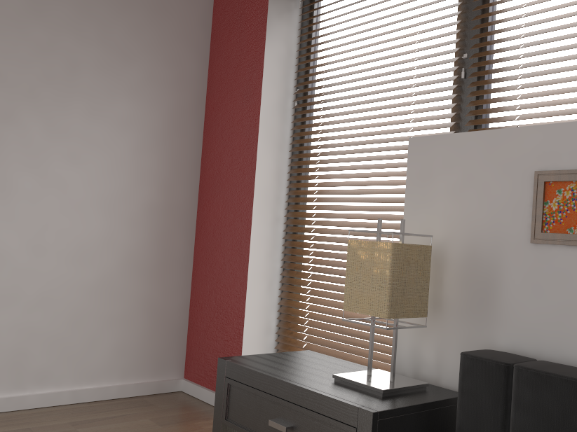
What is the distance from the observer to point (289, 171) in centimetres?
299

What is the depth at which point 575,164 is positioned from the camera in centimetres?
162

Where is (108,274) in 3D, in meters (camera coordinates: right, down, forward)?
(-0.86, 0.28, 3.00)

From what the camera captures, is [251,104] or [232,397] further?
[251,104]

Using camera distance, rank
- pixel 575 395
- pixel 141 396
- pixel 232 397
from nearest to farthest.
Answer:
pixel 575 395 → pixel 232 397 → pixel 141 396

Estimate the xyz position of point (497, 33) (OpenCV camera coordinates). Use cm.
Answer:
(73, -64, 215)

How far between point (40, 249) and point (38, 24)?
993 millimetres

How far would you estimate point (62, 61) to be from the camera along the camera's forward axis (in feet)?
9.33

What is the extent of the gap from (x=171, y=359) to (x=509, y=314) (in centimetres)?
198

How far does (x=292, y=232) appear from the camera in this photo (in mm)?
2931

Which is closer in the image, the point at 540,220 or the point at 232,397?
the point at 540,220

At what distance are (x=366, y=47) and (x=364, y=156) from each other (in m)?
0.50

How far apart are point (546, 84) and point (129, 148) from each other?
193 cm

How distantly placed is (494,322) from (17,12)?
2323mm

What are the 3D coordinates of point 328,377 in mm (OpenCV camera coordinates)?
(121, 488, 1872)

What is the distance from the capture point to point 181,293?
3.25 metres

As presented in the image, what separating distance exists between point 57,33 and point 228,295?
143 centimetres

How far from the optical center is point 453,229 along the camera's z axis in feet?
6.26

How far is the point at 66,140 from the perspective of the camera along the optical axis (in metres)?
2.86

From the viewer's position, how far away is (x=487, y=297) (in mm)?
1797

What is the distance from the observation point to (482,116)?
87.9 inches

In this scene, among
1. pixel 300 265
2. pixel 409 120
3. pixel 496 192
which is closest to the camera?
pixel 496 192
